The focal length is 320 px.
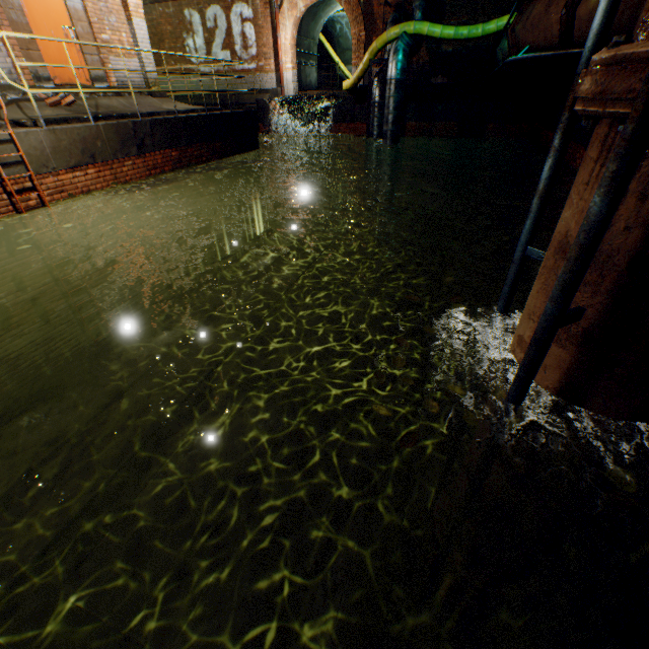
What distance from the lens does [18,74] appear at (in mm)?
7086

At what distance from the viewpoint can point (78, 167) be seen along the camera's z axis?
6.48 m

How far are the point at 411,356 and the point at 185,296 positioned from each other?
22.3 feet

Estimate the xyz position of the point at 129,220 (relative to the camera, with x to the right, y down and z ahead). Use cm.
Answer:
(-469, -250, 780)

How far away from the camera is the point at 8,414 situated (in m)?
6.02

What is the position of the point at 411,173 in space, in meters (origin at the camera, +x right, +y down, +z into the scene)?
(4.07, -7.08, 15.25)

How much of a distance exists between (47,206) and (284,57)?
15482 millimetres

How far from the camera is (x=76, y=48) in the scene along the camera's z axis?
8000 millimetres

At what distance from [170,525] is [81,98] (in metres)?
10.1

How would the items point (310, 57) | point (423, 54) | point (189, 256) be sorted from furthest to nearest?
point (310, 57)
point (423, 54)
point (189, 256)

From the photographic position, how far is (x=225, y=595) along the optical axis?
460 cm

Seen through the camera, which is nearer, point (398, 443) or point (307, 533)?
point (307, 533)

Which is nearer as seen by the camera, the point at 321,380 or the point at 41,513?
the point at 41,513

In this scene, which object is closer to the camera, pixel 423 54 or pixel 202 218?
pixel 202 218

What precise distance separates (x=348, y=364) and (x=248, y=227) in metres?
7.26

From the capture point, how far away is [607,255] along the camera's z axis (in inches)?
62.4

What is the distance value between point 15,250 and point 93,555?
5318mm

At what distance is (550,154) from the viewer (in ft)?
7.00

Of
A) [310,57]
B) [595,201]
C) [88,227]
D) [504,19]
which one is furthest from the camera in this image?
[310,57]

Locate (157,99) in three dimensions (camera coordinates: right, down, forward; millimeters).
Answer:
(-5149, -6933, 10016)

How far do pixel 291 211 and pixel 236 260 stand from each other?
275 inches

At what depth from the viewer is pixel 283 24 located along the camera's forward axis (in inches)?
612

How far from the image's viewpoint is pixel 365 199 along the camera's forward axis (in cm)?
1662
